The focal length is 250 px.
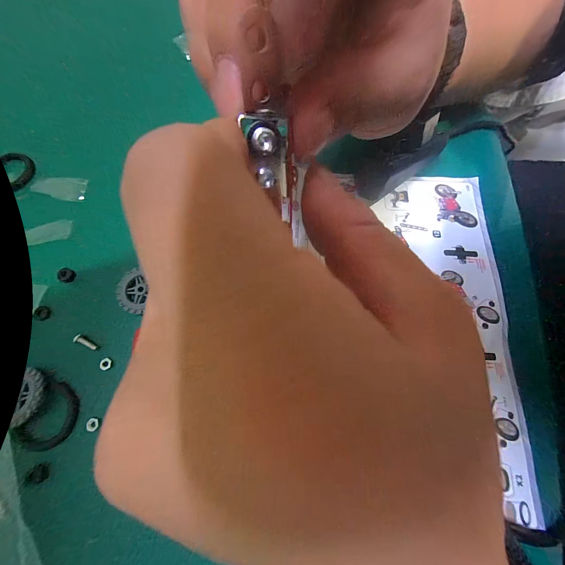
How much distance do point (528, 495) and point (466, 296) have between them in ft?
0.372

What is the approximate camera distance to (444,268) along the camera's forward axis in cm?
17.8

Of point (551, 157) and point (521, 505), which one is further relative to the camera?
point (551, 157)

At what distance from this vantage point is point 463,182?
0.200 metres

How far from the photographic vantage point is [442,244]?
0.606 ft

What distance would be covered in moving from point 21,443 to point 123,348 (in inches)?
2.79

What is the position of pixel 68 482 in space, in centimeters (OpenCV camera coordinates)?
(-12.7, 11.9, 15.0)

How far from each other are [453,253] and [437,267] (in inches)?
0.62

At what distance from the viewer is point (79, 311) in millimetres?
176

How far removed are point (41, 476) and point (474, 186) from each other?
34.9 centimetres

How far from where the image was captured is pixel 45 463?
148 millimetres

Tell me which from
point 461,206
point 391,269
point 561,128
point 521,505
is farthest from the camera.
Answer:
point 561,128

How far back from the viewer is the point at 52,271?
181 mm

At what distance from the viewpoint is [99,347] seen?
0.546 feet

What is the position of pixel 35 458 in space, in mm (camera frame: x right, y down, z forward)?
(-143, 103, 147)

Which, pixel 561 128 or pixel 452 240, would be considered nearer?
pixel 452 240

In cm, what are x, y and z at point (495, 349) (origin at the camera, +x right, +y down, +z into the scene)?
(13.6, 4.2, 16.1)

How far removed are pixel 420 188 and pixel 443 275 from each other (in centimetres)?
7.3

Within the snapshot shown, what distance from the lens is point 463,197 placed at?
197 mm

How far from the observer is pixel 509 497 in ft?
0.458

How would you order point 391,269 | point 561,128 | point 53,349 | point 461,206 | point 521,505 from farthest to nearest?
point 561,128 → point 461,206 → point 53,349 → point 521,505 → point 391,269

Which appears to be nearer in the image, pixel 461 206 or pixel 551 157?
pixel 461 206
